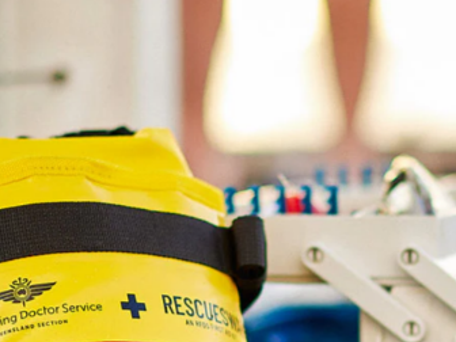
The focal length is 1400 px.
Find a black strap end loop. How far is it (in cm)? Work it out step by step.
Position in the image: (249, 258)
Edge pixels: (249, 215), (249, 307)
Span in pixels = 307 − 215 = 92 px
Real span ≈ 5.3 cm
Distance = focal length × real span ÷ span in pixels = 1400 × 5.3 ÷ 92 = 80.7 cm
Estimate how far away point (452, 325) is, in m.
0.81
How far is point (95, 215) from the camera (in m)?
0.76
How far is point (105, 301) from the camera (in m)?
0.74
